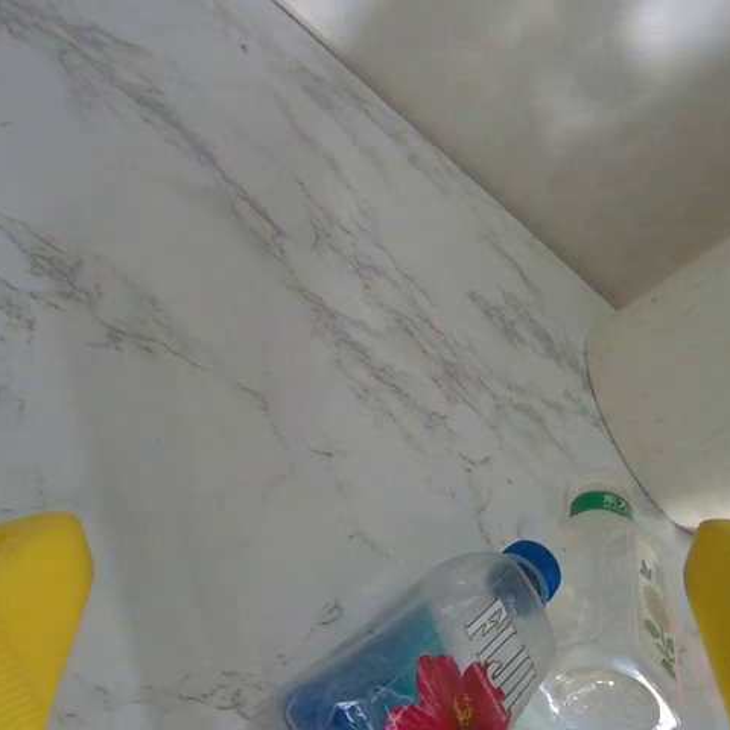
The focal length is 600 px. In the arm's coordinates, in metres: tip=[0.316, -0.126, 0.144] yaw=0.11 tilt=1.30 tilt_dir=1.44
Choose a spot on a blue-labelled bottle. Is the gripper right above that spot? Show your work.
Blue-labelled bottle: at (455, 654)
Spot straight below the gripper: (80, 676)
Error right in the picture ≈ 0.104 m
Error up in the picture ≈ 0.017 m
Picture right, in the arm's axes = (cos(yaw), sin(yaw)) = (cos(0.11), sin(0.11)) = (0.994, 0.110)
Picture up, in the arm's axes = (-sin(yaw), cos(yaw)) = (-0.110, 0.994)
Move = error right × picture right + error up × picture up = 0.104 × (0.994, 0.110) + 0.017 × (-0.110, 0.994) = (0.102, 0.028) m
Target = tip + move = (0.316, -0.126) + (0.102, 0.028) = (0.418, -0.098) m
Distance to move = √(0.102² + 0.028²) = 0.106 m
Lined up (within 0.02 m)? 0.106 ≥ 0.02, so no
